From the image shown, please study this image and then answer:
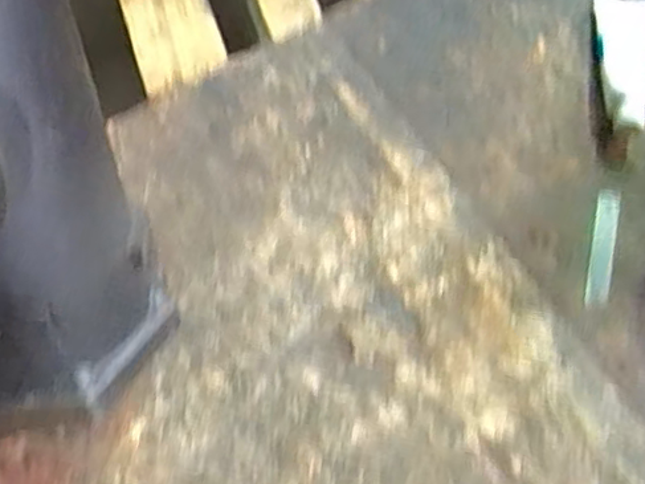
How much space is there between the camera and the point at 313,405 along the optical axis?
56.8cm

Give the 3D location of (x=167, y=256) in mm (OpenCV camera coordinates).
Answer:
(-130, 12, 620)

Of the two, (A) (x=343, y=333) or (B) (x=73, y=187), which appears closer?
(B) (x=73, y=187)

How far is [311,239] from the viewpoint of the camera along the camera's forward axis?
61.9 cm

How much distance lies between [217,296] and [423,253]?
0.172m

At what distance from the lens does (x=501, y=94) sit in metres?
0.670

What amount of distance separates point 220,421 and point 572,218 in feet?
1.075

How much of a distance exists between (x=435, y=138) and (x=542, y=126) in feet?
0.308

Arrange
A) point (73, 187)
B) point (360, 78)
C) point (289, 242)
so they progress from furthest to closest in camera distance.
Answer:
point (360, 78) > point (289, 242) > point (73, 187)

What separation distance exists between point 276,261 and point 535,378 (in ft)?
0.733

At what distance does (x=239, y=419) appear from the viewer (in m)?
0.569

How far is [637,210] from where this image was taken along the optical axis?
0.617 meters

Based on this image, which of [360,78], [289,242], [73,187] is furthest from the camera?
[360,78]

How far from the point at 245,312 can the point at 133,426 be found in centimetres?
12.3

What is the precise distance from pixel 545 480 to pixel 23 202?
1.325 ft

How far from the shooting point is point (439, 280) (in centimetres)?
60.2

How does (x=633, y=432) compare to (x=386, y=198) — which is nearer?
(x=633, y=432)

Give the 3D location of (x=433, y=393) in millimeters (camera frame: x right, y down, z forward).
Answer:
(85, 115, 567)

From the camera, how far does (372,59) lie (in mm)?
695

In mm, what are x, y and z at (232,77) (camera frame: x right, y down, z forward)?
(-86, -156, 701)

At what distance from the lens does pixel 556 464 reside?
546 millimetres

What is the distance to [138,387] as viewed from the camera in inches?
22.65

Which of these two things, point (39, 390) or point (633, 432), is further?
point (633, 432)
